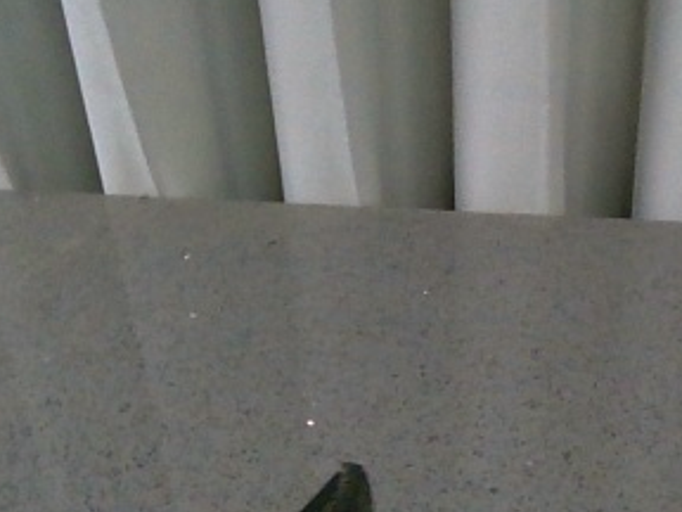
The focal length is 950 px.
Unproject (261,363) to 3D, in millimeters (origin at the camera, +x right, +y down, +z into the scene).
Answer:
(-43, 62, 550)

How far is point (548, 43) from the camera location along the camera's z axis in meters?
0.619

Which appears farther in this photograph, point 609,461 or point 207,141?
point 207,141

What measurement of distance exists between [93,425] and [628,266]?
0.348 meters

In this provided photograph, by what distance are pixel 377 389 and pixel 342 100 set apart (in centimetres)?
24.1

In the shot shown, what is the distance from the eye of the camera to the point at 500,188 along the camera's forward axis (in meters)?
0.692

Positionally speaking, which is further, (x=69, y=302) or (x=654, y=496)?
(x=69, y=302)

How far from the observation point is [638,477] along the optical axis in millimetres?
434

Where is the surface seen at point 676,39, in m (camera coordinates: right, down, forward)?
(0.220, -0.143, 0.602)

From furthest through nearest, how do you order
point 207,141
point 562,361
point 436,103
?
point 207,141 > point 436,103 > point 562,361

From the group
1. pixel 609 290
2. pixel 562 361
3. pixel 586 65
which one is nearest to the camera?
pixel 562 361

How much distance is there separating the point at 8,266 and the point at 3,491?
0.794 ft

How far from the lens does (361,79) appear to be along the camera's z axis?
0.680 meters

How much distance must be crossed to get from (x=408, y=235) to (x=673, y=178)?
195mm

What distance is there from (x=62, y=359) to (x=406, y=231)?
25.1 centimetres

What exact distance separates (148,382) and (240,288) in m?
0.108

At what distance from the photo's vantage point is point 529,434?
1.546 ft

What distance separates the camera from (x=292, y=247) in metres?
0.678

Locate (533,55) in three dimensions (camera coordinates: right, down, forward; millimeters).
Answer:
(129, -133, 624)

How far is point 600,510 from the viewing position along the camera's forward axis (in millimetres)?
418

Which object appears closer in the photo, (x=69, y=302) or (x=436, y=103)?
(x=69, y=302)

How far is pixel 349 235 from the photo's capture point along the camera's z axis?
2.261ft

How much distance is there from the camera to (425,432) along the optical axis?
0.479 metres
